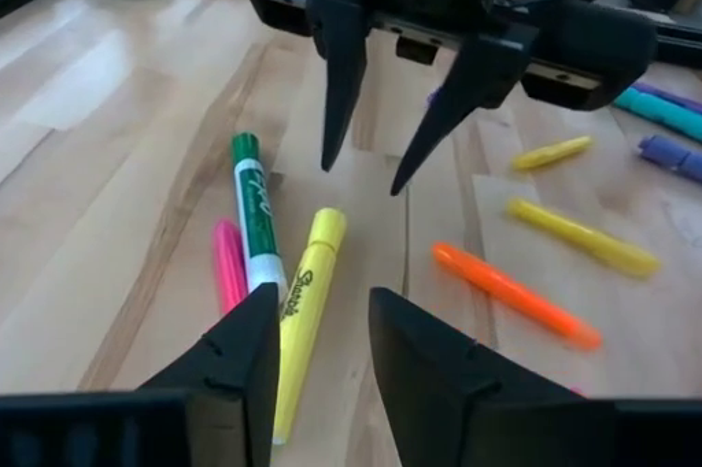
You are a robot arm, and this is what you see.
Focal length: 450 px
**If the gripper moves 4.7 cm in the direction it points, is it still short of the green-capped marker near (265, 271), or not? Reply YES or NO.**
YES.

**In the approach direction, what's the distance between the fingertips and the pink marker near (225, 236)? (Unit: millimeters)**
Looks like 114 mm.

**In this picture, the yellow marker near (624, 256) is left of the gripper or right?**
Right, that's it.

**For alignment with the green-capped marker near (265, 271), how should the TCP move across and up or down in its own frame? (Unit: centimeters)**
Go 2.1 cm left and 3.3 cm down.

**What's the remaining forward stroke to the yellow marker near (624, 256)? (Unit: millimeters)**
Around 136 mm to go.

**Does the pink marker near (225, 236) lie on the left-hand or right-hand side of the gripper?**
Going by the photo, left.

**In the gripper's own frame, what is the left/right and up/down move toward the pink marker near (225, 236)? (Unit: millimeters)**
Move the gripper 43 mm left and 26 mm down.

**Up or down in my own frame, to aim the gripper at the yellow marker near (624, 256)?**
Shift down.

